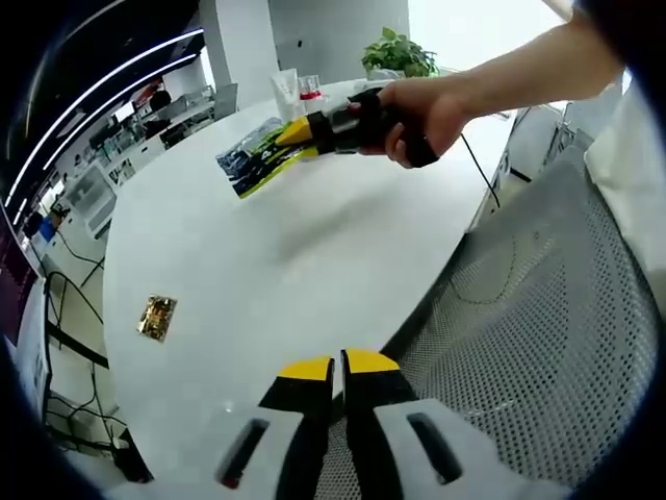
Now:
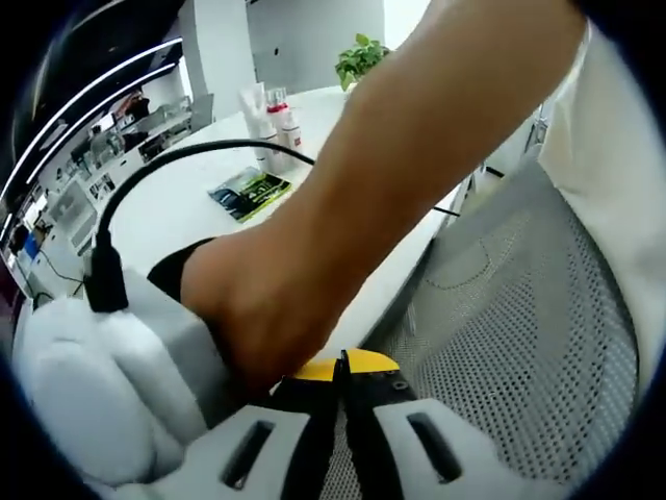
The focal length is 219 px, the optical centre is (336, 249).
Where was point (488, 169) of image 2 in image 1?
[513, 171]
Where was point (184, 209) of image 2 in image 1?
[211, 193]
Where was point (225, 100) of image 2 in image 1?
[248, 90]
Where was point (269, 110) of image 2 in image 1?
[301, 97]
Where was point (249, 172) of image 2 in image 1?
hidden
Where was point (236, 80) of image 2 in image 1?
[260, 71]
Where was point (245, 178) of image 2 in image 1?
hidden
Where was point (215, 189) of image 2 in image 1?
hidden
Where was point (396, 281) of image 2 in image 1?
[433, 272]
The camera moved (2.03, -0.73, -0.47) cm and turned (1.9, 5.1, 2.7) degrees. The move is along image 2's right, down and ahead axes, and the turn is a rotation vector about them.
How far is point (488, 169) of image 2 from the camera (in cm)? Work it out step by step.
In image 1: (513, 171)
Lens distortion: too large to triangulate
Depth by eye ≈ 181.4 cm
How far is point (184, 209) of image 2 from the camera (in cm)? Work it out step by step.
In image 1: (211, 193)
Lens distortion: too large to triangulate
Depth by eye ≈ 36.7 cm
